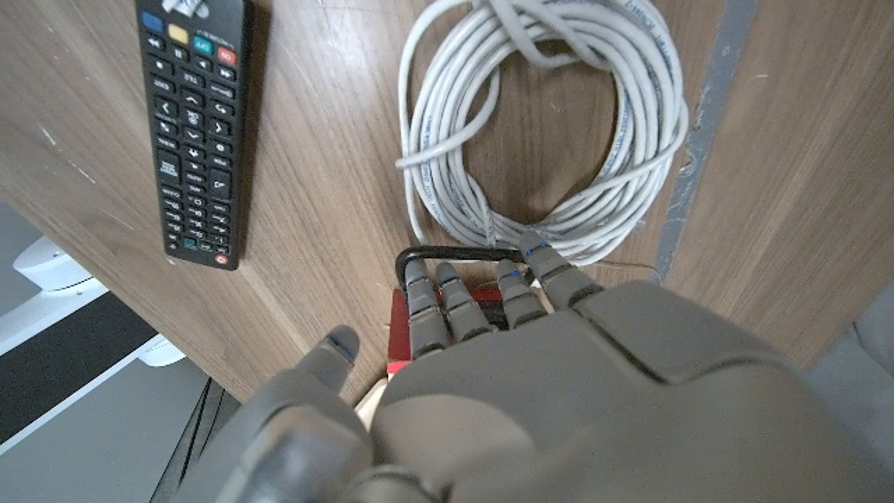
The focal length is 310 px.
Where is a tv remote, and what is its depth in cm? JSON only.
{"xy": [193, 30], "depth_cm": 14.7}
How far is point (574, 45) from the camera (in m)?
0.162
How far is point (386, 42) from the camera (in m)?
0.175
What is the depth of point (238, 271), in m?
0.257
